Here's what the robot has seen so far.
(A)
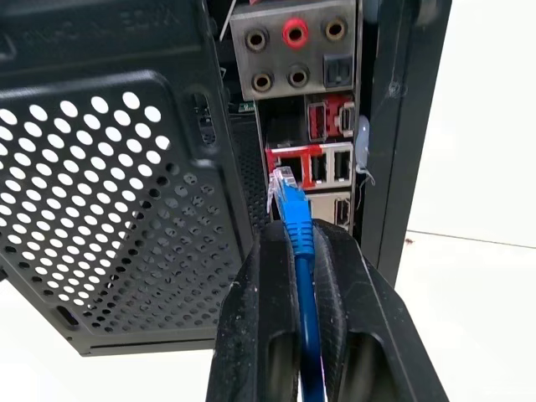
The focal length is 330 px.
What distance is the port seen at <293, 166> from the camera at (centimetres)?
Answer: 12.6 centimetres
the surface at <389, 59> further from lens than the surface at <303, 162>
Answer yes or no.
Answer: no
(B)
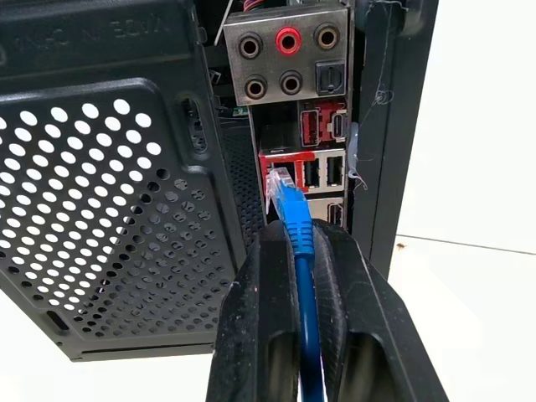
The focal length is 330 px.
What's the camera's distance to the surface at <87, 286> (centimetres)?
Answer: 15.7 centimetres
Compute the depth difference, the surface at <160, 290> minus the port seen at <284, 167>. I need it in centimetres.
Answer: 3.7 centimetres
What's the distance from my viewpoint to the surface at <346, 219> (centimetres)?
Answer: 14.1 centimetres
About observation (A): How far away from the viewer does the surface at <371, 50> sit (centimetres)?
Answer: 10.3 centimetres
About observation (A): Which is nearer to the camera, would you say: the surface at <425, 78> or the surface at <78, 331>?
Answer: the surface at <425, 78>
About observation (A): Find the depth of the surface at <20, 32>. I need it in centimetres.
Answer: 9.1 centimetres
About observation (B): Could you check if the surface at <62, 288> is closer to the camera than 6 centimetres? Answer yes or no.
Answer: no
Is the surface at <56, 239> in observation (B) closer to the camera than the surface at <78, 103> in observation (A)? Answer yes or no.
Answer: no
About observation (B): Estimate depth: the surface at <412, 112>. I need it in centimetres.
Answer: 11.0 centimetres
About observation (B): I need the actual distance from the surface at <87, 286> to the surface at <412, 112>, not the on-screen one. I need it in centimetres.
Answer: 15.9 centimetres
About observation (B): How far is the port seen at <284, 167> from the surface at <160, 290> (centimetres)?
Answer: 8.9 centimetres
